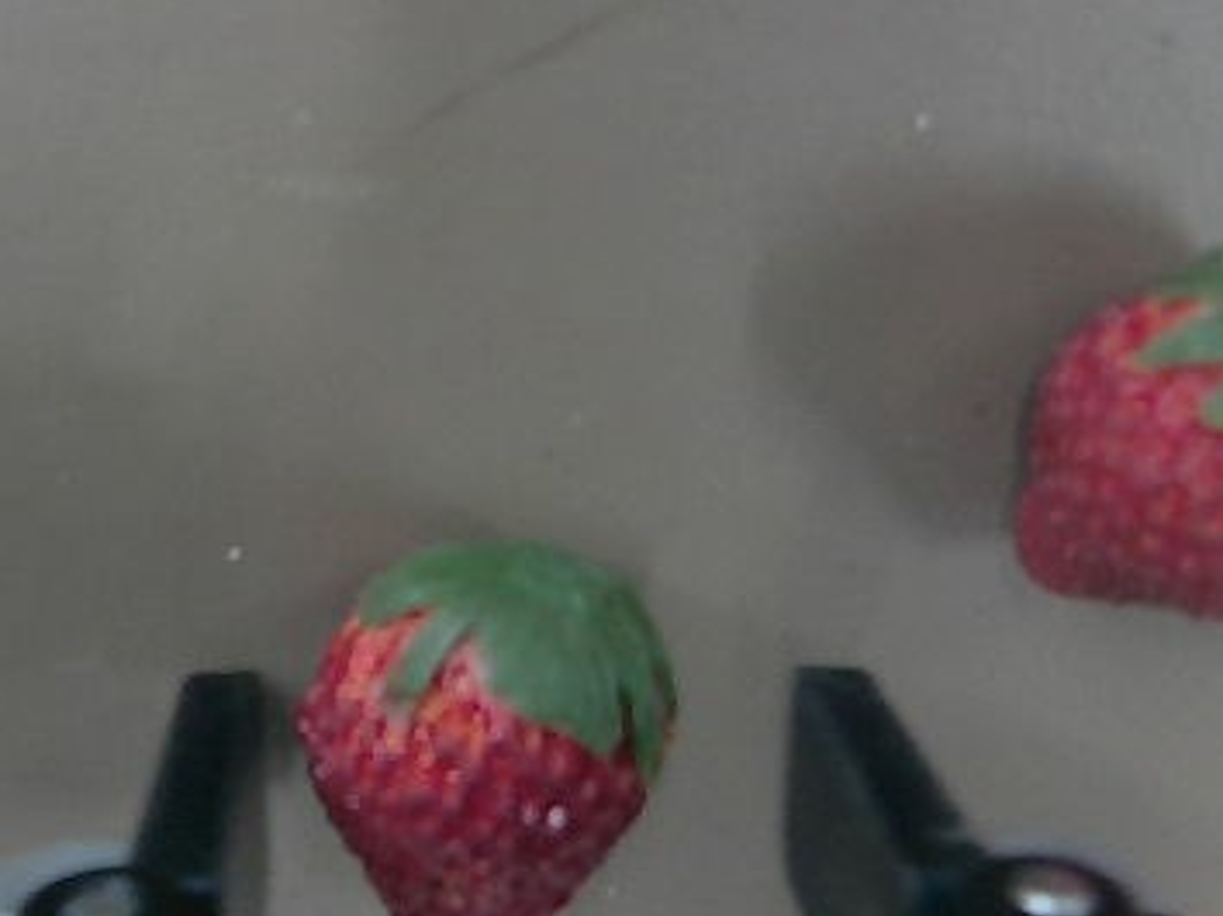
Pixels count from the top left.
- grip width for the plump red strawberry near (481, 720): 3.4 cm
